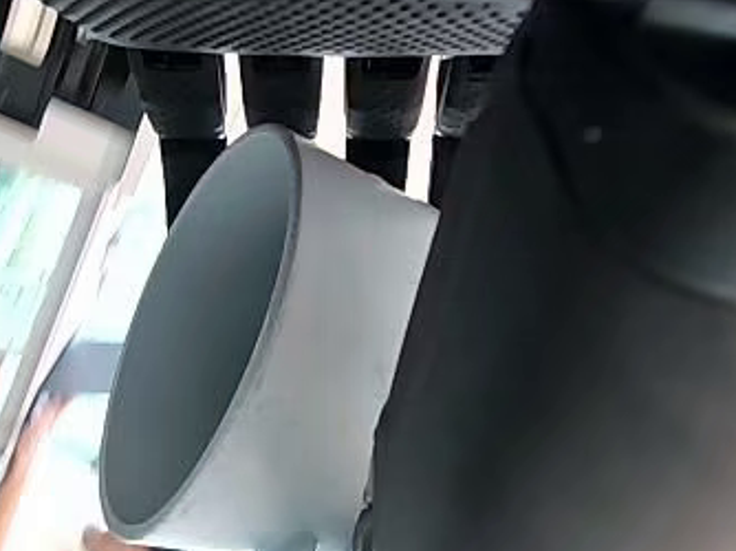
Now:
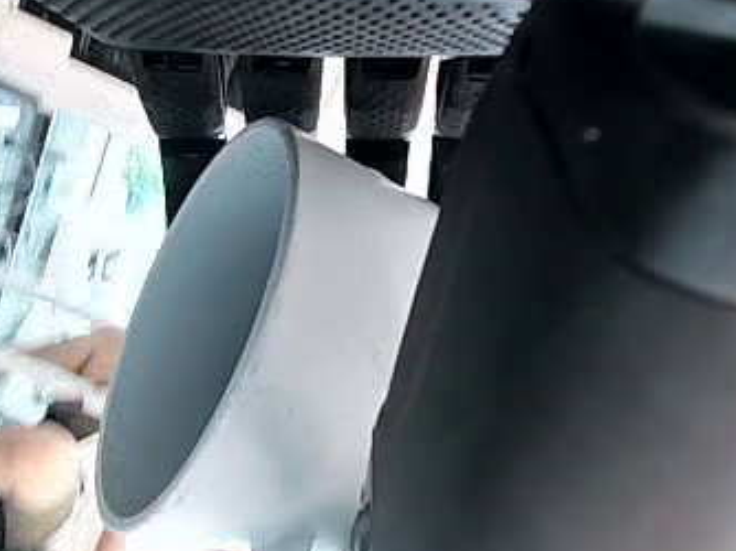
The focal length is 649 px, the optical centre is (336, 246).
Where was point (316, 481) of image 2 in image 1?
moved
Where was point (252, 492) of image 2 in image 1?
moved
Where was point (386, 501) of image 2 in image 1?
on the gripper
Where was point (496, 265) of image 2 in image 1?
on the gripper
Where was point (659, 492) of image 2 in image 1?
moved
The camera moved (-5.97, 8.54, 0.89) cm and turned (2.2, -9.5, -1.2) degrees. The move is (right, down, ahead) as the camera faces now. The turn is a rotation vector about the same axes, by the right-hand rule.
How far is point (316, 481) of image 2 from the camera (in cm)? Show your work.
Same point in image 1: it moved, so can't triangulate
Depth ≈ 9.4 cm
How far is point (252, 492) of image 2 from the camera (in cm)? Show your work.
Same point in image 1: it moved, so can't triangulate
Depth ≈ 9.3 cm
